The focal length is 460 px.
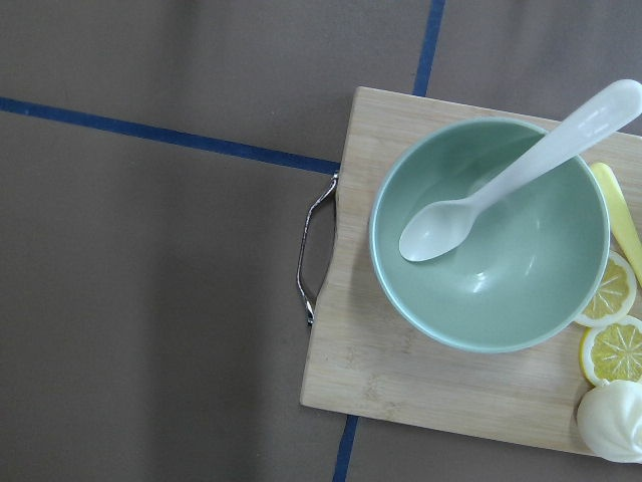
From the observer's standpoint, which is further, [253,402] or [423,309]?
[253,402]

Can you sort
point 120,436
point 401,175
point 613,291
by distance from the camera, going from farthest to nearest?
point 120,436, point 613,291, point 401,175

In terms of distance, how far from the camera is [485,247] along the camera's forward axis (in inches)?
12.51

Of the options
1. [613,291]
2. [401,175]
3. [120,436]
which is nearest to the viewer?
[401,175]

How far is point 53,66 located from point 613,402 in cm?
47.5

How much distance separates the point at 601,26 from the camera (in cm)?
34.4

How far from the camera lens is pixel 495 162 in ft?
0.974

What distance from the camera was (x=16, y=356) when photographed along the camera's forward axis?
361 millimetres

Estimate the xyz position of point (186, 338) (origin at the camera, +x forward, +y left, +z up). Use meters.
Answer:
(0.360, 0.106, -0.077)

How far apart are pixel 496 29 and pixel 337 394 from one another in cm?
29.6

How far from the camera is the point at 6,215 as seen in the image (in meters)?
0.356

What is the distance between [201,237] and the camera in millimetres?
356

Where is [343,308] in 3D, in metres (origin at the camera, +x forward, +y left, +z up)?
(0.342, -0.016, -0.051)

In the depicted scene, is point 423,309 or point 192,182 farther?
point 192,182

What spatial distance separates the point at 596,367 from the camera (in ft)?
1.124

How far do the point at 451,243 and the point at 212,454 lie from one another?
0.806 feet

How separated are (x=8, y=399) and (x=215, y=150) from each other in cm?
25.5

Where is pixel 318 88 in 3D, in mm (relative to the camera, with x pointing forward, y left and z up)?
(349, 3, 113)

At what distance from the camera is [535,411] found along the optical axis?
13.63 inches

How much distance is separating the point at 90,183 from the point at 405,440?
0.313 metres

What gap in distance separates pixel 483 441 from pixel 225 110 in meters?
0.321

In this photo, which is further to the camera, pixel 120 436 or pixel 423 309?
pixel 120 436

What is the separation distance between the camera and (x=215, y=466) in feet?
1.194
